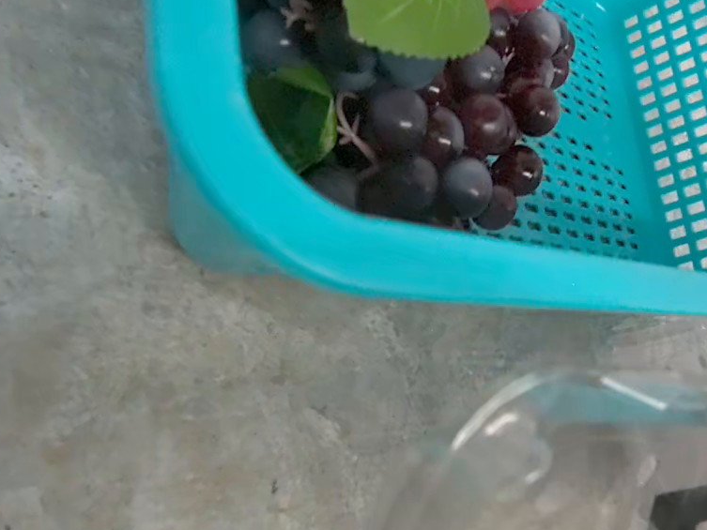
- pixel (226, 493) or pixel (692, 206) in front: Pixel (226, 493).
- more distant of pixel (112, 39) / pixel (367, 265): Pixel (112, 39).
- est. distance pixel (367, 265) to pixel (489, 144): 4.5 inches.
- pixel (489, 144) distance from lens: 8.1 inches.
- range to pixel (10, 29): 7.7 inches.
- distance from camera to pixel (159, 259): 7.9 inches.
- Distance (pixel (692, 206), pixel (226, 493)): 11.6 inches.
